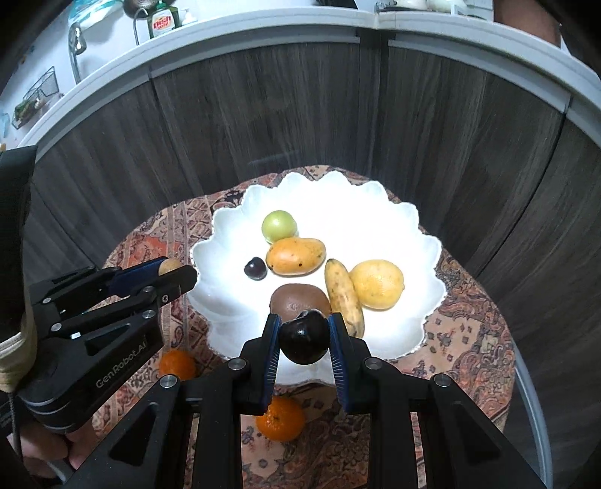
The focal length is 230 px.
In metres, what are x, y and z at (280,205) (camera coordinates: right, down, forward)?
(-0.034, -0.075, 0.328)

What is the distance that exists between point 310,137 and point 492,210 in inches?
15.04

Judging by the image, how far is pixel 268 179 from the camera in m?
0.43

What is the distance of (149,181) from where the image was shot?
395 mm

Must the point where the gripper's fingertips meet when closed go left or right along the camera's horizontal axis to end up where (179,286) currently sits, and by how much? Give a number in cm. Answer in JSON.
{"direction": "left", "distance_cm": 8.4}

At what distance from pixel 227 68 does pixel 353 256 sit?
1.259 ft

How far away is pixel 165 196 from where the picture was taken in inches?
17.27

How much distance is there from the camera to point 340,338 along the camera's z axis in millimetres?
97

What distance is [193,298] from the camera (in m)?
0.21

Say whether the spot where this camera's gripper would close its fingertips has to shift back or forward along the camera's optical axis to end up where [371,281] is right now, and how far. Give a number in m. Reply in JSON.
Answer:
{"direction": "forward", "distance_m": 0.098}

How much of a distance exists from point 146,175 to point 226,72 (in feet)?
0.86

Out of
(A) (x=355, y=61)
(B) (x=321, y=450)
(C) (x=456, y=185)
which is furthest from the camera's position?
(A) (x=355, y=61)

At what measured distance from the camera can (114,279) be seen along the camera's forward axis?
120 millimetres

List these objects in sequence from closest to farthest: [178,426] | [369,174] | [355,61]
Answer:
[178,426]
[355,61]
[369,174]

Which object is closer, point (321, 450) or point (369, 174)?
point (321, 450)

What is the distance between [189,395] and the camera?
0.06 m

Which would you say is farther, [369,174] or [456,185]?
[369,174]

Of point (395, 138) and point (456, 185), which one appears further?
point (395, 138)

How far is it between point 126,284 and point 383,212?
29.5 centimetres

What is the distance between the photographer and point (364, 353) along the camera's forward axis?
0.09 metres

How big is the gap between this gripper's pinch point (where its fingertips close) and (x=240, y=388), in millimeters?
64

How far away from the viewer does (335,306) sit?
0.22 metres

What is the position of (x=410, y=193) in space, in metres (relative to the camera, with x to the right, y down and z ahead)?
(0.220, -0.135, 0.432)

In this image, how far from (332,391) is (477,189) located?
0.33 meters

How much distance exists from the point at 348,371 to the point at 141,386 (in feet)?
0.94

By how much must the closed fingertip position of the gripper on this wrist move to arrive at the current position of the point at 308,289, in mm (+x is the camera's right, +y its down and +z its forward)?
(4, -6, 99)

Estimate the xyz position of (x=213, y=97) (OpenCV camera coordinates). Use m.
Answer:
(-0.164, -0.290, 0.321)
